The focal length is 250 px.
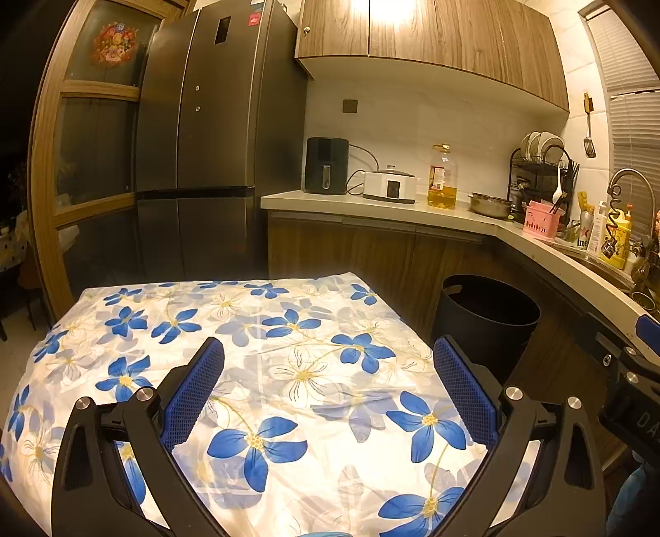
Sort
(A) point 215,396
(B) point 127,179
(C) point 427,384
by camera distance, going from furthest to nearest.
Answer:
1. (B) point 127,179
2. (C) point 427,384
3. (A) point 215,396

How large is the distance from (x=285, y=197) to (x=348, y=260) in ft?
1.21

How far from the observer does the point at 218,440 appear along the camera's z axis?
206mm

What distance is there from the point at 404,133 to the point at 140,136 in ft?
4.72

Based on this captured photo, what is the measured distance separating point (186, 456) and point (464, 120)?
1.75 m

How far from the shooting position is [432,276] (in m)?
0.99

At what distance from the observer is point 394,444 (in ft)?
0.75

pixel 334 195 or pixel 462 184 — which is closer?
pixel 334 195

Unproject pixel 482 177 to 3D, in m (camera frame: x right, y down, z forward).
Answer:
(0.937, -0.562, 1.269)

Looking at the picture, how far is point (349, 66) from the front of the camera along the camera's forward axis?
1.02 m

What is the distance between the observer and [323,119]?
1.34 m

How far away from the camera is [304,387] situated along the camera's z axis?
11.80 inches

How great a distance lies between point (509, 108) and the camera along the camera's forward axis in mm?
1055

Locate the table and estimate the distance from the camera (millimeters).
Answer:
(288, 331), 409 millimeters

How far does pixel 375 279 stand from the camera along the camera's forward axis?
1.05 meters

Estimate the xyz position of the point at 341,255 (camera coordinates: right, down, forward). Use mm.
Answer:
(53, -62, 1040)

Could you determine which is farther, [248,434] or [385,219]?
[385,219]

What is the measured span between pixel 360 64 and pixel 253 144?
737mm
